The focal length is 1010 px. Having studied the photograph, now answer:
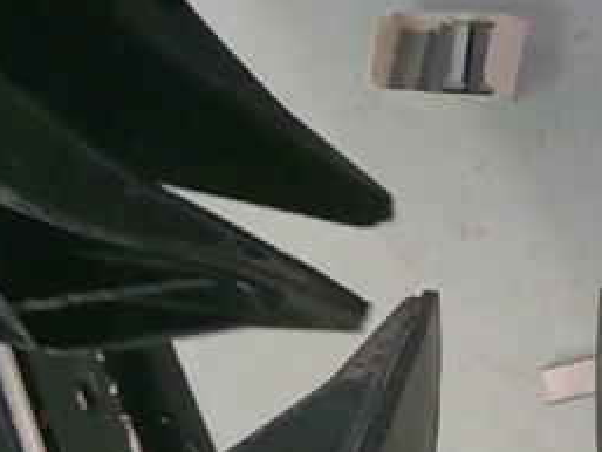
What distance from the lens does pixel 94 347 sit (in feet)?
0.87

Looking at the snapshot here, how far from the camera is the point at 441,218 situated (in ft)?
1.28

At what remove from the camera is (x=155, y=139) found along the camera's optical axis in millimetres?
268

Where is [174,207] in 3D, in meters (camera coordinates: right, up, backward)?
(-0.026, 0.004, -0.231)

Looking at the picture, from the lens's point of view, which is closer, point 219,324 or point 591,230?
point 219,324

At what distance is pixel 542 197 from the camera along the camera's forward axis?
36.5 cm

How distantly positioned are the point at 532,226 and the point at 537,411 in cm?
6.7

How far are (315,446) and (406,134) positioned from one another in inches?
12.70

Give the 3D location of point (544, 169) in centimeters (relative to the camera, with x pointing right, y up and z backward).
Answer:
(9.1, 2.1, -36.7)

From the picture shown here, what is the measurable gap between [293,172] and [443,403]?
0.15 metres

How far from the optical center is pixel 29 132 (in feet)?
0.70

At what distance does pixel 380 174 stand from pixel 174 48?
0.592 ft

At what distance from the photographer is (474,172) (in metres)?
0.38

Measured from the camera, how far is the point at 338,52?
43.5 centimetres

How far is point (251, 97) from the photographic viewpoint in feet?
0.82

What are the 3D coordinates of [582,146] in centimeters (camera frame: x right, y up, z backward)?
(10.3, 2.9, -35.9)

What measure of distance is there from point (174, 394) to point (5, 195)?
276 mm

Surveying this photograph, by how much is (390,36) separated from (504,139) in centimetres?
6.7

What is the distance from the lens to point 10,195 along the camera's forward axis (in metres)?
0.21

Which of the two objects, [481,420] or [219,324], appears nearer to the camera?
[219,324]
